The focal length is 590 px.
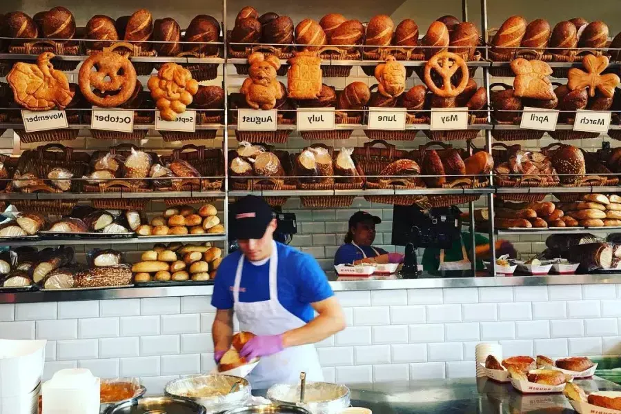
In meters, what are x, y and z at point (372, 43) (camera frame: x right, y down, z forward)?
(0.41, -1.08, 3.86)

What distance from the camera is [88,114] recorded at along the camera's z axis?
372 centimetres

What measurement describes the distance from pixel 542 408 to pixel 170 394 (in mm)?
1326

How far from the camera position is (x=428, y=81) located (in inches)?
150

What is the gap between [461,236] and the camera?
175 inches

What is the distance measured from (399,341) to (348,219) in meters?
1.57

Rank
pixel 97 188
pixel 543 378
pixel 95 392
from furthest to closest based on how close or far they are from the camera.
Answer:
pixel 97 188 → pixel 543 378 → pixel 95 392

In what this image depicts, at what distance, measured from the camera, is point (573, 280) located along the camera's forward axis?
12.7 feet

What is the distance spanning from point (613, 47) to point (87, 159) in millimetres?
3702

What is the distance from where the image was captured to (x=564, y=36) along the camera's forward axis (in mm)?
3979

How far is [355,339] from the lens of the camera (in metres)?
3.72

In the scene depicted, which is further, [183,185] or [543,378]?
[183,185]

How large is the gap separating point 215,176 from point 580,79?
99.7 inches

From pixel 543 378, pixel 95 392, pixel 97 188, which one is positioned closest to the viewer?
pixel 95 392

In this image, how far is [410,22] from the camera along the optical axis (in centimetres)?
392

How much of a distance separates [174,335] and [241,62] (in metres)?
1.76

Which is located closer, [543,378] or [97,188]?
[543,378]

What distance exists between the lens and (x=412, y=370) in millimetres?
3758

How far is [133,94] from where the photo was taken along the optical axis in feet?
12.1

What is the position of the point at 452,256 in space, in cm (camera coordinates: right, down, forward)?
(106, 37, 439)

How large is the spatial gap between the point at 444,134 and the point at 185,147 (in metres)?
1.76

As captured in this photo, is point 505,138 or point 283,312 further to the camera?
point 505,138

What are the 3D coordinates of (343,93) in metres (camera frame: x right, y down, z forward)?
(0.22, -0.75, 3.90)
